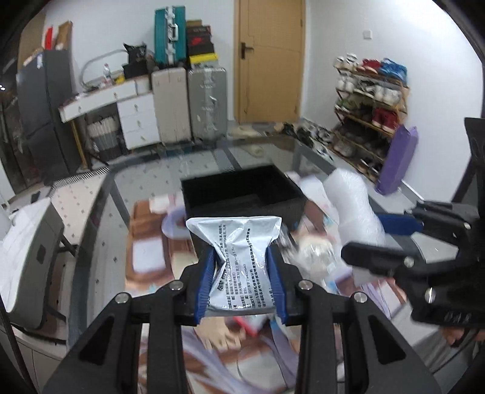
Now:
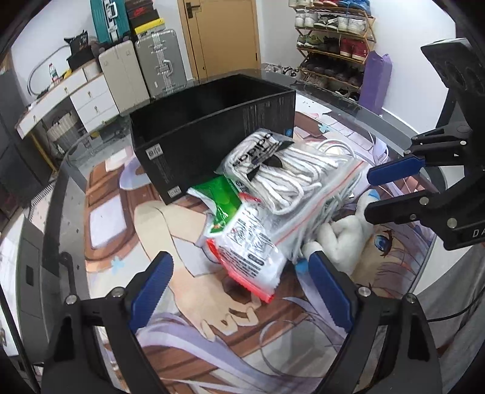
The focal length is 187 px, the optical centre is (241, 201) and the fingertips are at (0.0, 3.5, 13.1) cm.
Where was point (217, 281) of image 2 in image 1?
[222, 317]
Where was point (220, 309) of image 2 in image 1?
[220, 333]
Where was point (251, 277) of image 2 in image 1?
[244, 320]
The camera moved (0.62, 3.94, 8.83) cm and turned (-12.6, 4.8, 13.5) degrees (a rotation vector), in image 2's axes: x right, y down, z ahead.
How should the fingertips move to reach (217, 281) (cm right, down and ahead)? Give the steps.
Same point in image 1: (222, 317)
Lens distortion: too large to triangulate
Depth: about 13.2 cm
Right of the camera: about -1.8 cm
Down from the camera: about 6.1 cm
From the fingertips = (right, down, depth) - fingertips = (-1.8, 6.1, 13.2) - (0.0, 3.5, 13.1) = (-1.8, 2.6, 0.1) cm
Between the fingers? no
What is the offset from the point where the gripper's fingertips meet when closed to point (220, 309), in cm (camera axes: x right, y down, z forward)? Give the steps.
Same point in image 1: (220, 333)
Lens distortion: too large to triangulate
Depth: about 11.9 cm
Right of the camera: about -1.5 cm
Down from the camera: about 7.8 cm
From the fingertips = (right, down, depth) - fingertips = (-1.5, 7.8, 11.9) - (0.0, 3.5, 13.1) = (-1.5, 4.3, -1.2) cm
Between the fingers? no
